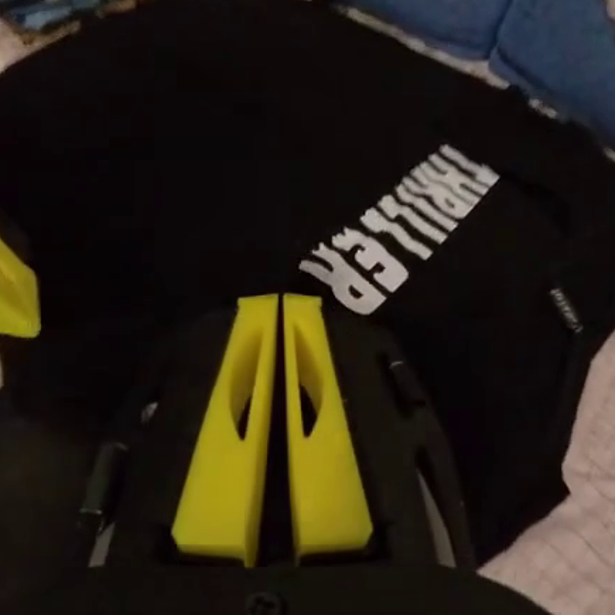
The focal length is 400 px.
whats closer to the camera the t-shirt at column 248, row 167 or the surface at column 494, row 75 The t-shirt at column 248, row 167
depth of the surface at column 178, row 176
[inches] 16.3 inches
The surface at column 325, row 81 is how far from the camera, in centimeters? 52.6 centimeters
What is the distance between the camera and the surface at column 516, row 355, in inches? 12.8 inches
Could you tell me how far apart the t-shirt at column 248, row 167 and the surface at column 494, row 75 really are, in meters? 0.535 meters
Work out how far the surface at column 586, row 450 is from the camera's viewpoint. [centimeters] 29.0 centimeters
